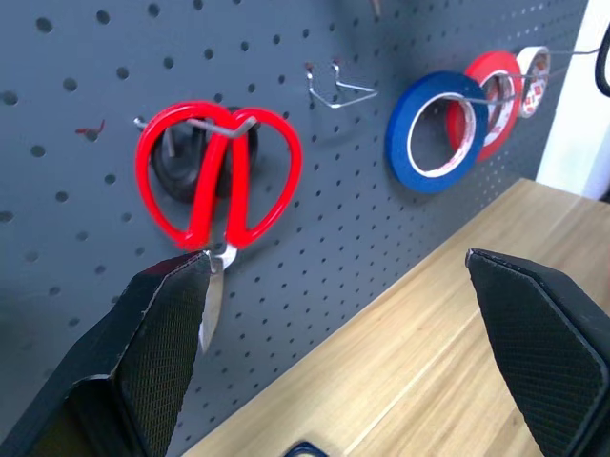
<question>Tell me which of the red-orange roll at pixel (488, 91) and pixel (149, 205) is more distant from the lens.</question>
<answer>red-orange roll at pixel (488, 91)</answer>
<question>which one closer to camera, pixel (194, 171) or pixel (252, 403)?</question>
<answer>pixel (194, 171)</answer>
<question>How far back from the lens is pixel (69, 217) (cm)?</question>
<answer>20.4</answer>
<question>Is pixel (364, 427) nearer than 55 centimetres to the camera or not?</question>
<answer>Yep</answer>
<question>Camera distance of pixel (468, 58) (cm)?</question>
<answer>37.5</answer>
<question>Camera-to-pixel (199, 228) range (cm)?</question>
<answer>20.6</answer>
<question>Give an estimate of the distance between the red-orange roll at pixel (488, 91) and pixel (364, 427). Answer in cm.</question>
<answer>36.4</answer>
